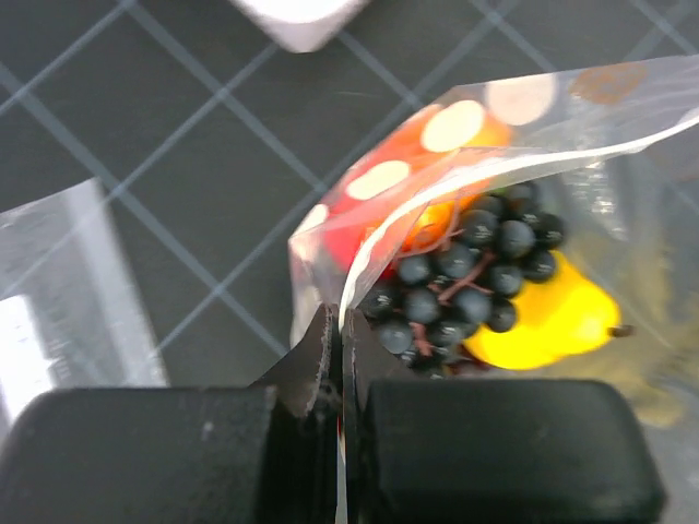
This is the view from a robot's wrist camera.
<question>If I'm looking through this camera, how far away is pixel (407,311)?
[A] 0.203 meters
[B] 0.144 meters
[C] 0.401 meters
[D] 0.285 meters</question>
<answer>[A]</answer>
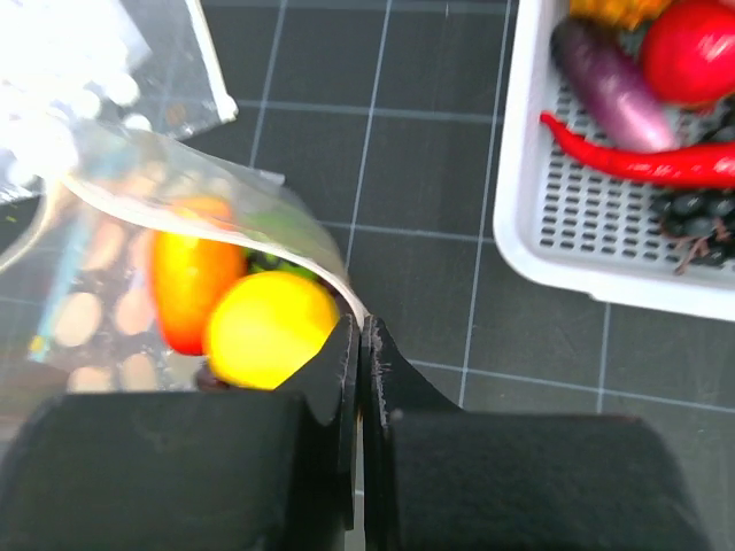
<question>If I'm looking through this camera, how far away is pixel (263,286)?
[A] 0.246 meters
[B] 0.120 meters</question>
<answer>[A]</answer>
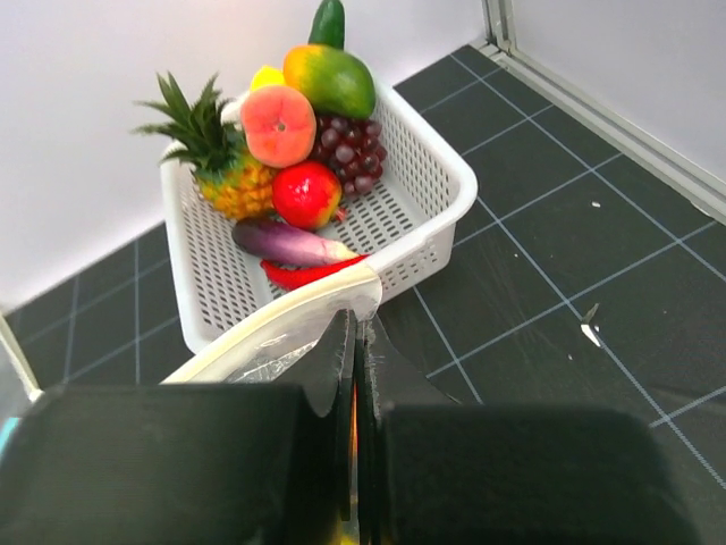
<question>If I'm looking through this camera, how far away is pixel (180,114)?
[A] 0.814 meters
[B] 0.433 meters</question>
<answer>[B]</answer>
